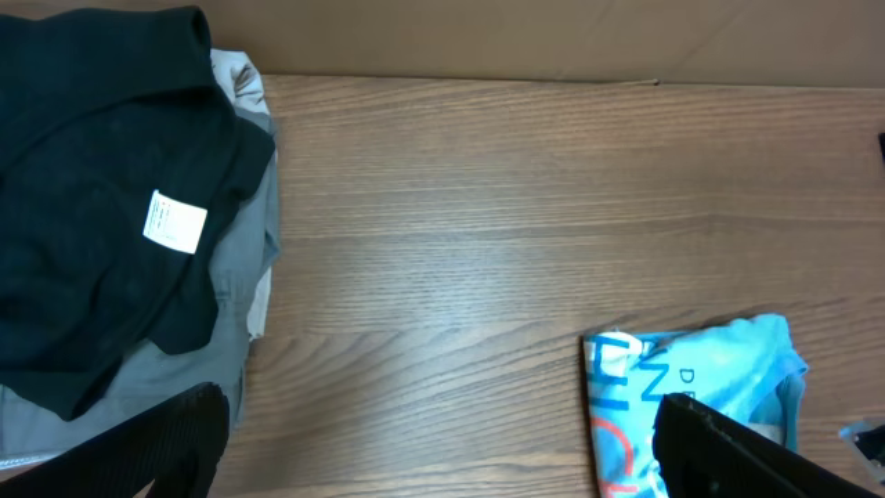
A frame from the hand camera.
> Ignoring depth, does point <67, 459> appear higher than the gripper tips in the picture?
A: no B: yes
A: no
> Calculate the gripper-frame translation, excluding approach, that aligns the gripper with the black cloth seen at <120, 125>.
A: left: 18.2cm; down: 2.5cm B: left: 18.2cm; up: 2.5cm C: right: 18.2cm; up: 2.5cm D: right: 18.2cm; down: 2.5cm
B: left: 18.2cm; up: 2.5cm
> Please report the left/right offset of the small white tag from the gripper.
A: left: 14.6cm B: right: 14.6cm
A: left: 14.6cm
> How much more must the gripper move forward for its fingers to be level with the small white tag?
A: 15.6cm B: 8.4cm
A: 15.6cm
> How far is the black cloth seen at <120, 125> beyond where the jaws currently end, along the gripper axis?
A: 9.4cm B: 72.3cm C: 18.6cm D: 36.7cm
C: 18.6cm
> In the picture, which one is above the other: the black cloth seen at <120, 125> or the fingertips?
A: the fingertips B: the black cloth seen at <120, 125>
B: the black cloth seen at <120, 125>
